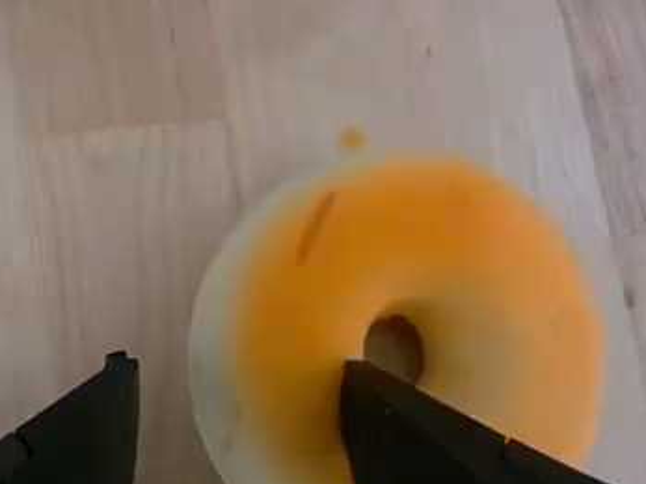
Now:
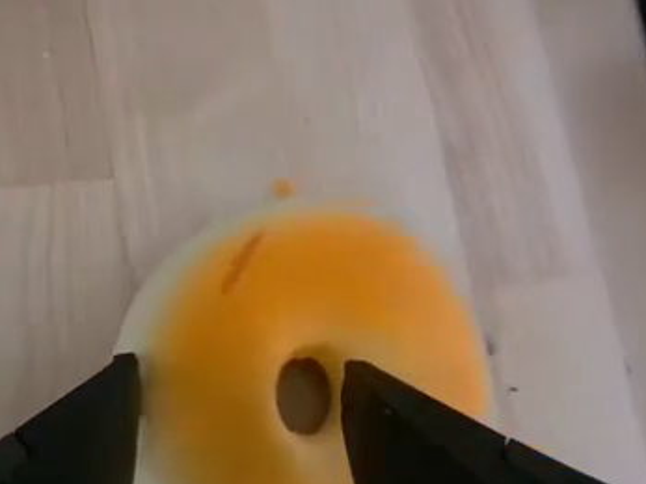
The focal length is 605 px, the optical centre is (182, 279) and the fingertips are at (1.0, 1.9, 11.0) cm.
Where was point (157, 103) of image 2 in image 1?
[266, 43]
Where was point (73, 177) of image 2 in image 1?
[184, 117]
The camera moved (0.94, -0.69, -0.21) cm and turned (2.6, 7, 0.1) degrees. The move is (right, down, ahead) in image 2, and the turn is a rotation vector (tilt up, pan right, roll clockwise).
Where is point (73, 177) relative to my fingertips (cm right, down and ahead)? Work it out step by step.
Match in image 1: (184, 117)
Lens distortion: small
Without the rotation = (184, 117) rotated by (-2.6, -7, -0.1) degrees = (110, 145)
Parallax in x = 110 - 73 = 37 px
Pixels from centre = 110 - 182 = -72 px
Depth = (focal length · move right - pixels from centre · move ahead) / parallax = (605 · 0.94 - (-72) · (-0.21)) / 37 = (568.7 - 15.12) / 37 = 553.58 / 37 = 15.0 cm
Right of the camera = (x - centre x) · depth / focal length = (73 - 182) · 15.0 / 605 = -2.7 cm
Down from the camera = (y - centre y) · depth / focal length = (177 - 279) · 15.0 / 605 = -2.5 cm
From the fingertips = (right, down, depth) - fingertips = (-2.7, -2.5, 15.0) - (1.0, 1.9, 11.0) = (-3.7, -4.4, 4.0) cm
Between the fingers? no
